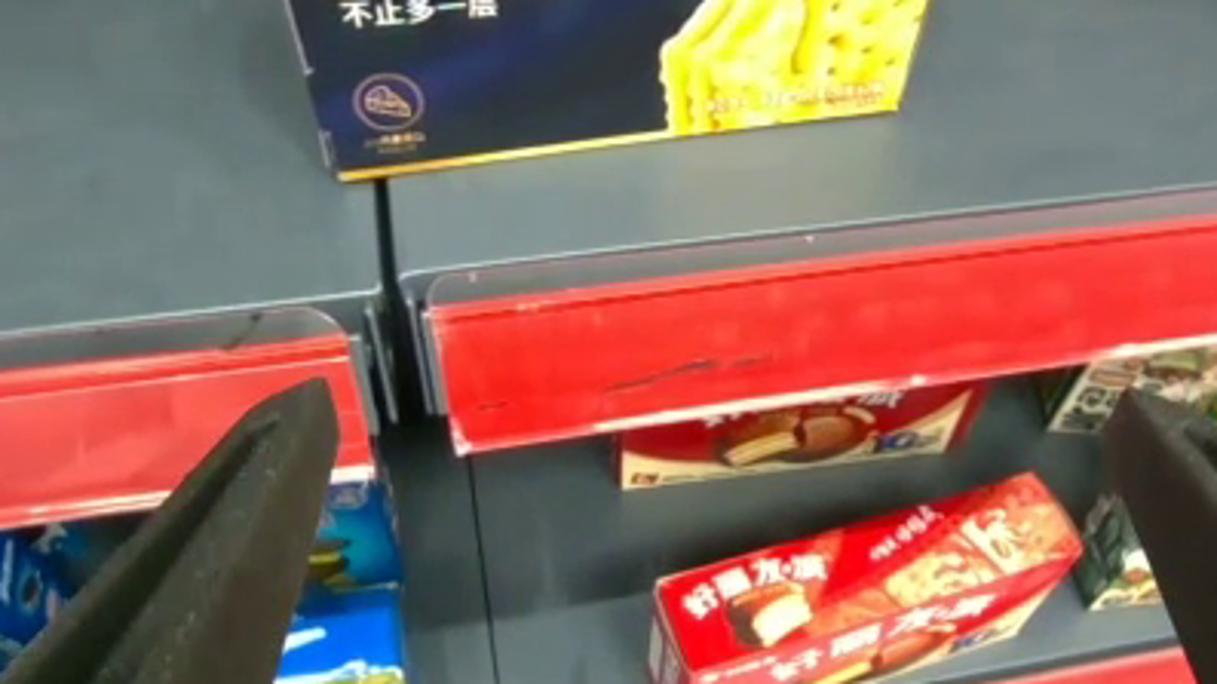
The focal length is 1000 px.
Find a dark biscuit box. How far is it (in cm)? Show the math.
Location: (599, 19)
Edges: (295, 38), (918, 38)
Size in pixels = 918 − 295 = 623 px
True size ≈ 15.1 cm
Depth = focal length × true size / size in pixels = 1000 × 15.1 / 623 = 24.2 cm
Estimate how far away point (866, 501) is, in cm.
65.1
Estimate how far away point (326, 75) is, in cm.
22.8
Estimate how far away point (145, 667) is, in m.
0.078
